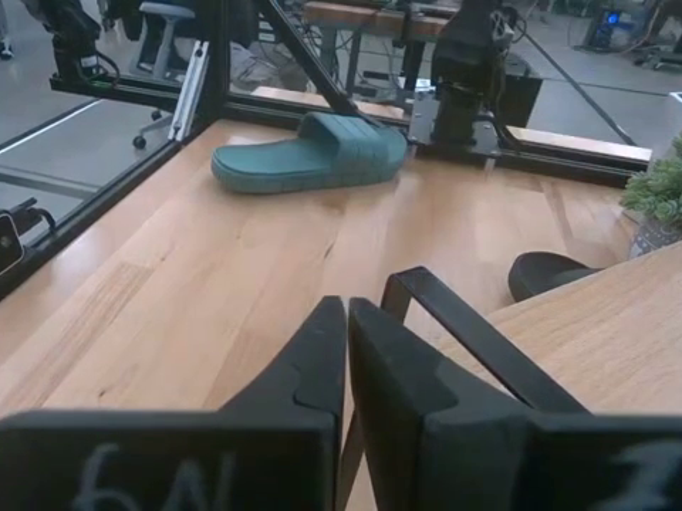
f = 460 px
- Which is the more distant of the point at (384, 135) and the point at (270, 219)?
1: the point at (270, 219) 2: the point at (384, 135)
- 2
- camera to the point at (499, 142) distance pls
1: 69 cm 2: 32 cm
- 1
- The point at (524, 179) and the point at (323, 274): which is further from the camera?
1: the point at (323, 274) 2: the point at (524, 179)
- 2
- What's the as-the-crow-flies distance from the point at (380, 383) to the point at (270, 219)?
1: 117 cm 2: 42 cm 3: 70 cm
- 2
